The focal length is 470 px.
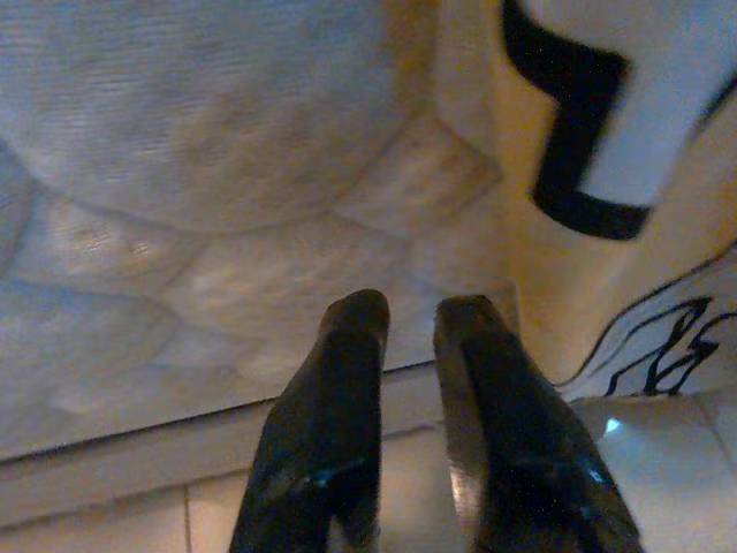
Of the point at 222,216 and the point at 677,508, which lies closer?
the point at 222,216

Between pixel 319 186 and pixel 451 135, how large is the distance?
0.110ft

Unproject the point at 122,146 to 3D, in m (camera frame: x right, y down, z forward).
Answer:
(-0.051, -0.026, 0.092)

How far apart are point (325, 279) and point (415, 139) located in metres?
0.053

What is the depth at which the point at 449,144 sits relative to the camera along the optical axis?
0.106 metres

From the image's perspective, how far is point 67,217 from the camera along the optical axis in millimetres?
109

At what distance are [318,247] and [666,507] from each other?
510 mm

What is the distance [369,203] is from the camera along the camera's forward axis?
0.408 ft

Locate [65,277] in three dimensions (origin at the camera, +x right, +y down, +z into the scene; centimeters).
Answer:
(-8.3, 0.0, 12.4)

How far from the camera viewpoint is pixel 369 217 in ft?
0.423

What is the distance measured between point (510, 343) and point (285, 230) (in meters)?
0.074

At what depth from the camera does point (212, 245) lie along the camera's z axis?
0.130m

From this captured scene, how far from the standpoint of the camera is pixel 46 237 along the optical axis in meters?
0.113

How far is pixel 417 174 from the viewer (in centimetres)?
11.8

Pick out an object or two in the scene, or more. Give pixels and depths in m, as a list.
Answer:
- mattress (172, 230): 0.118 m

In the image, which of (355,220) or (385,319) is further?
(355,220)

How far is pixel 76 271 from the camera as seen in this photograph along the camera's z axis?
122mm
